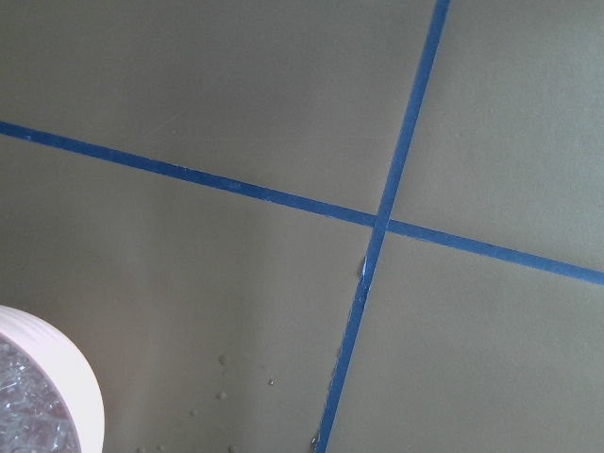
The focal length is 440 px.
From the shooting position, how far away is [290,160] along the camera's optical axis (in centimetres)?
34.6

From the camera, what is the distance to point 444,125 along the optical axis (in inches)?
13.46

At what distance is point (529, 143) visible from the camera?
1.123 feet

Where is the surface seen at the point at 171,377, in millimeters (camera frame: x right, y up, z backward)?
(-110, -128, -365)

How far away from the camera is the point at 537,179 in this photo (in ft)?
1.13

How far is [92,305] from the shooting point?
36.0 cm

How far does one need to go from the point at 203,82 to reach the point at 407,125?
0.16 meters

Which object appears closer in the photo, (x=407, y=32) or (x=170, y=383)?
(x=407, y=32)

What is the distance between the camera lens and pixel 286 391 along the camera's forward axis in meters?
0.36

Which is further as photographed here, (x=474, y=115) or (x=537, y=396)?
(x=537, y=396)

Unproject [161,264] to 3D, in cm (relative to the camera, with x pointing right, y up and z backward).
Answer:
(-11.5, -3.2, -35.6)

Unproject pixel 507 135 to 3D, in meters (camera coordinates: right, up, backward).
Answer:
(0.160, 0.070, -0.342)

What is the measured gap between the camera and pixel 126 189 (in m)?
0.35

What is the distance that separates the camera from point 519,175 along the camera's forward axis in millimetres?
345

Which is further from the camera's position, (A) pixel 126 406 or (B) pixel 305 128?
(A) pixel 126 406

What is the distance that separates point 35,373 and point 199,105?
236 millimetres

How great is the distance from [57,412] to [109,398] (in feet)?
0.14

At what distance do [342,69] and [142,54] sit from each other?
155 mm

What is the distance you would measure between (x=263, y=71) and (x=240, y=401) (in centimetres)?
27.0

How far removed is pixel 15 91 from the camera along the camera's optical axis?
34.4 cm

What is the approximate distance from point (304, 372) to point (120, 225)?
0.634ft
